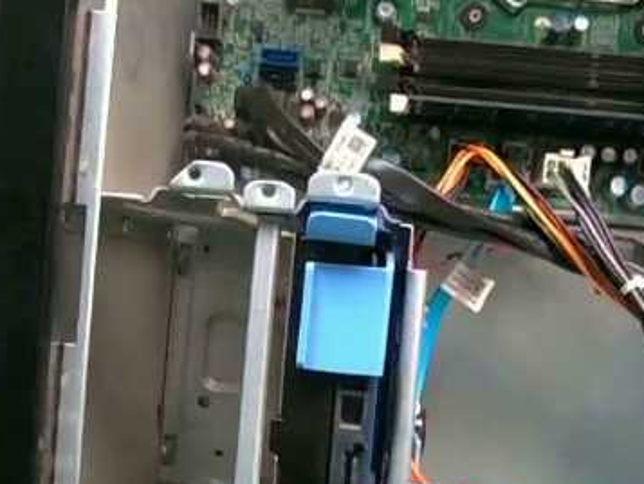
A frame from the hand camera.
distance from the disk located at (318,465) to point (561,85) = 0.20 m
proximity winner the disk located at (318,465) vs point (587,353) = the disk located at (318,465)
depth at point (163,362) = 0.32 m
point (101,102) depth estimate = 0.17 m
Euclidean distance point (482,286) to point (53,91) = 0.17 m
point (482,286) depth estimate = 0.26 m
